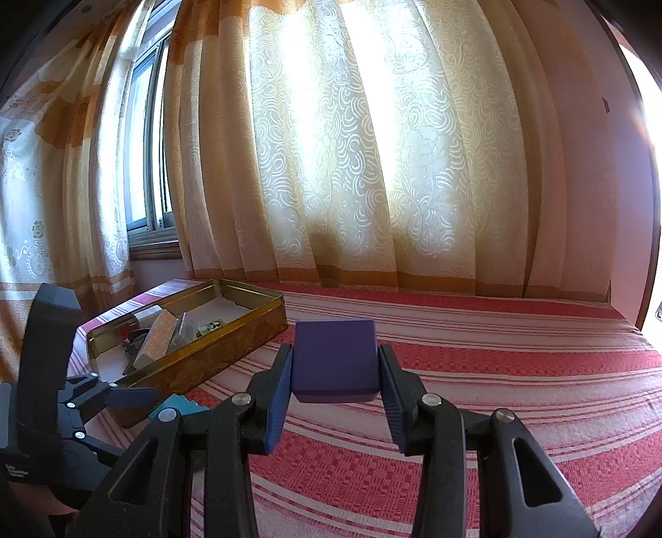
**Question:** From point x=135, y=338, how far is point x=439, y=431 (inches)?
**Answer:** about 14.1 in

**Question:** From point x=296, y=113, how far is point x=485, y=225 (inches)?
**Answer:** about 17.1 in

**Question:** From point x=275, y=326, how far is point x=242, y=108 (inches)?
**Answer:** about 17.6 in

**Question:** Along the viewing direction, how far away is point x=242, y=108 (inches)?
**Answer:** about 16.2 in

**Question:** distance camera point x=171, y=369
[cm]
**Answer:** about 21.3 cm

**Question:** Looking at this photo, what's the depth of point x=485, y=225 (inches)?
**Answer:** about 15.2 in

